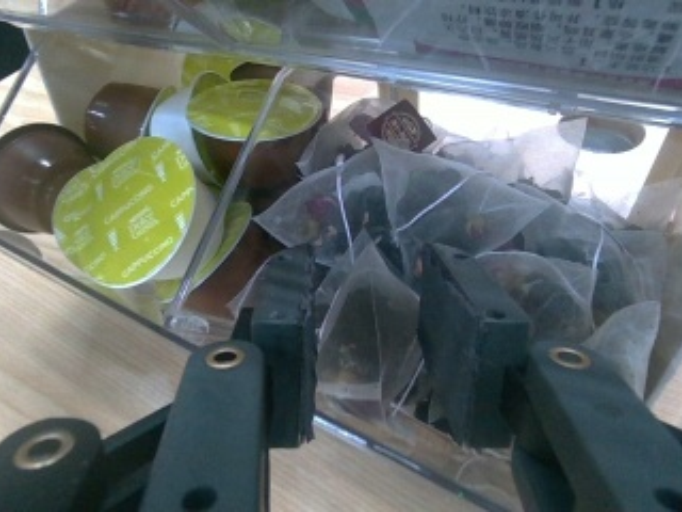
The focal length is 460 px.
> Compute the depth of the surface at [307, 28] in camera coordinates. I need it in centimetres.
11.4
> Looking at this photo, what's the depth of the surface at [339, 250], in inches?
6.4
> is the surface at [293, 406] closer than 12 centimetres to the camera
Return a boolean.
true
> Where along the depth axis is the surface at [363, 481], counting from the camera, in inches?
6.8
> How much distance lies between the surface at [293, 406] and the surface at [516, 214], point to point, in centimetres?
10.1
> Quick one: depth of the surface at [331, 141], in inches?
6.8
